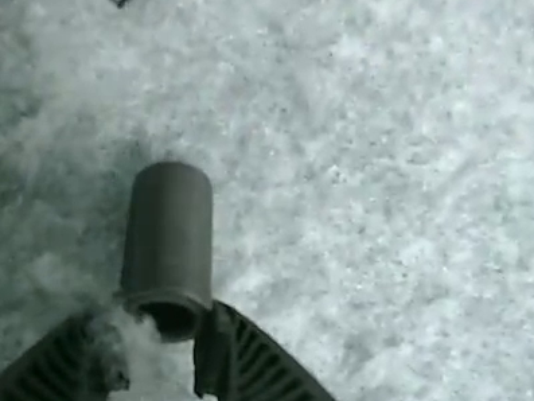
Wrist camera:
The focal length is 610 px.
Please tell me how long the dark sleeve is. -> 3.6cm
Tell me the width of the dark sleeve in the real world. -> 1.7cm
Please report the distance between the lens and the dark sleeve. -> 11.2cm
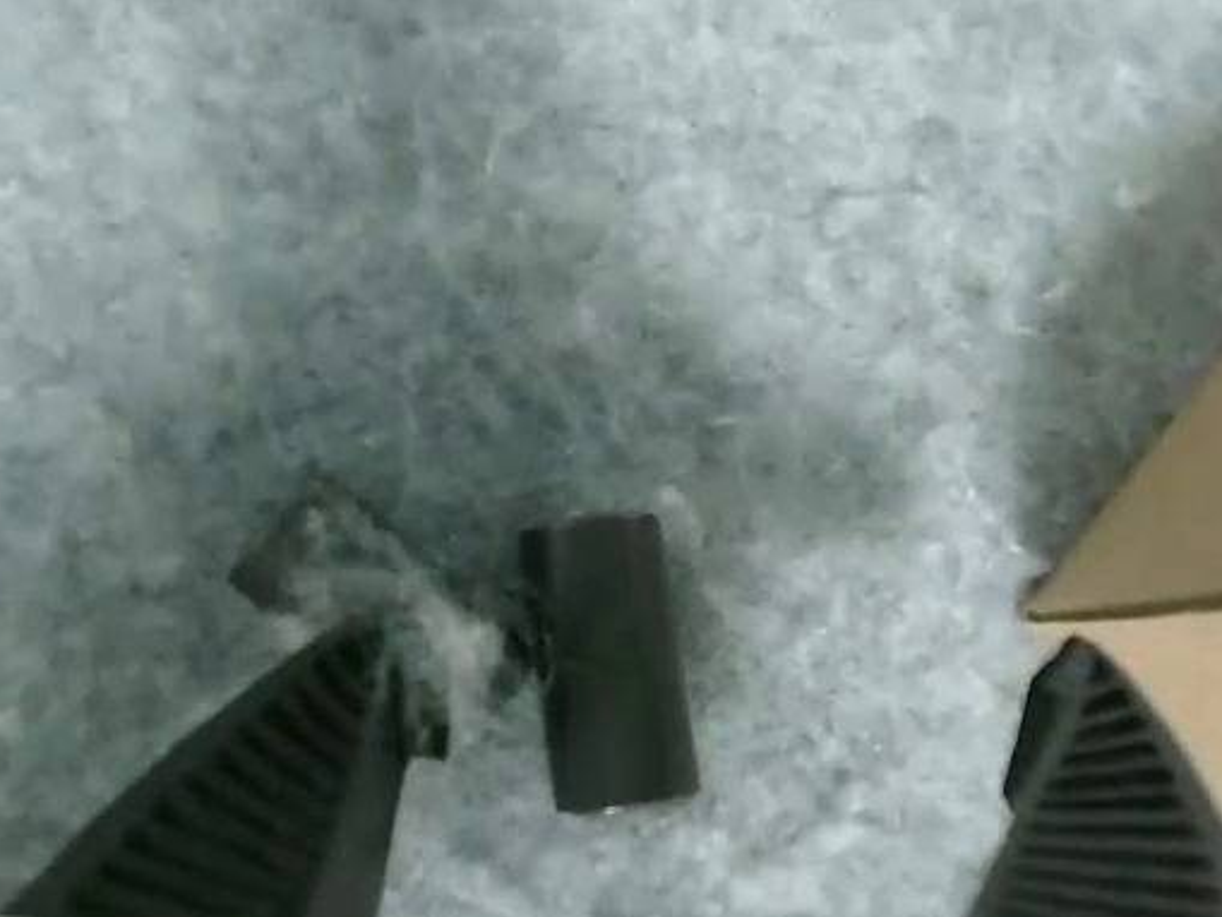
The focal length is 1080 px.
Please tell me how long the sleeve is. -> 3.2cm
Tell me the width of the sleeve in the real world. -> 1.7cm
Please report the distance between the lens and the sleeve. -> 12.4cm
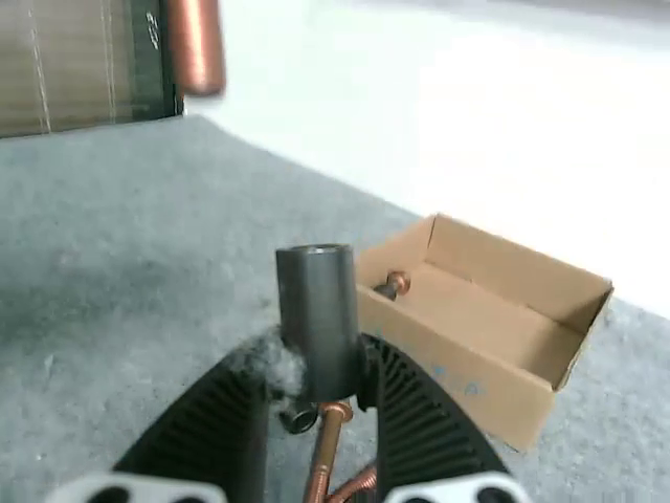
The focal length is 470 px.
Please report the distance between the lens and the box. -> 36.5cm
